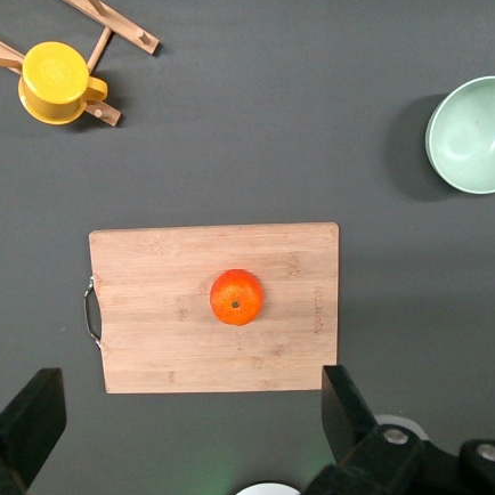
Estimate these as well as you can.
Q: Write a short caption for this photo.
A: A bright citrus fruit rests on a wooden board in front of a robot gripper.
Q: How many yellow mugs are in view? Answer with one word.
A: One
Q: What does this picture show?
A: A gray surface seen from above holds a wooden cutting board with an orange fruit on it, a yellow mug on a wooden rack, and a light green bowl, with dark gripper parts at the bottom.
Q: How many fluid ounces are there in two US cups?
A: Two US cups equal 16 US fluid ounces.
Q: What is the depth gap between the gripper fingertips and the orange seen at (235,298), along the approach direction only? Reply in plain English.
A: Estimated 37.0 centimetres.
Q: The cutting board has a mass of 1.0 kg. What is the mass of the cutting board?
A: The cutting board has a mass of 1.0 kg.
